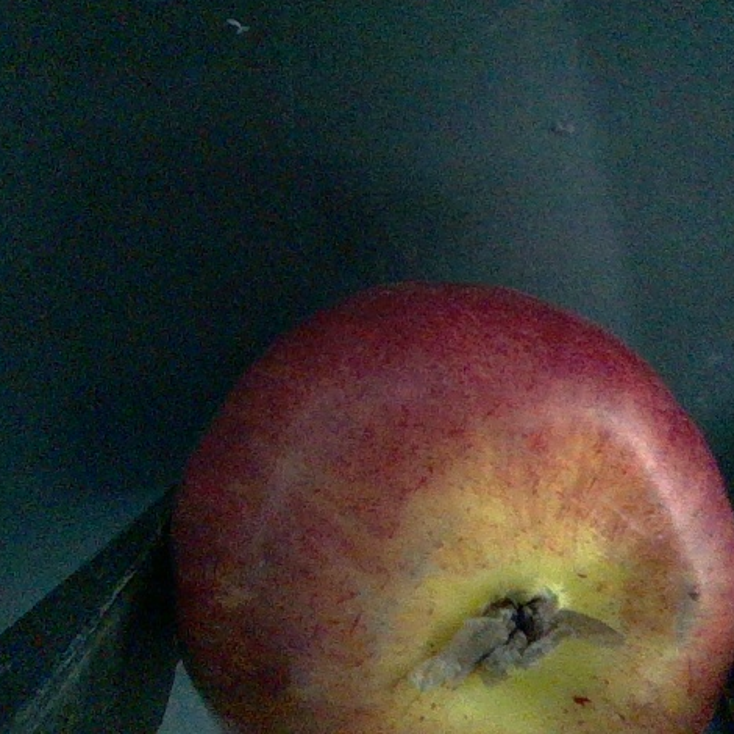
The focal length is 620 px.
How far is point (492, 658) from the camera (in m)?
0.06
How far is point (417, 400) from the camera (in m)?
0.06
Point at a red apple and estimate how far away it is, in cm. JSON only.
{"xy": [459, 517], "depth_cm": 6.2}
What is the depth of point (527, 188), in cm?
14.2
